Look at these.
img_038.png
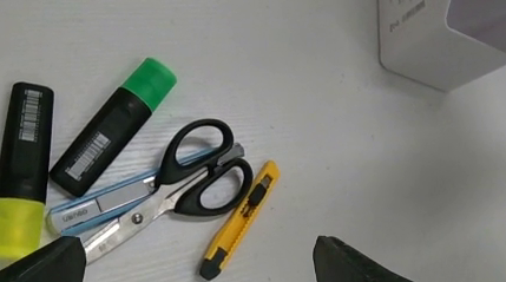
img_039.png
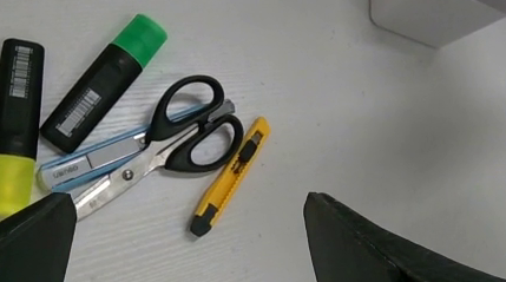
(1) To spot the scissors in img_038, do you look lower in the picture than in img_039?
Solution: yes
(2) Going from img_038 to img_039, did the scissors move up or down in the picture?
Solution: up
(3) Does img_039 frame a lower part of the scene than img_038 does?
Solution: yes
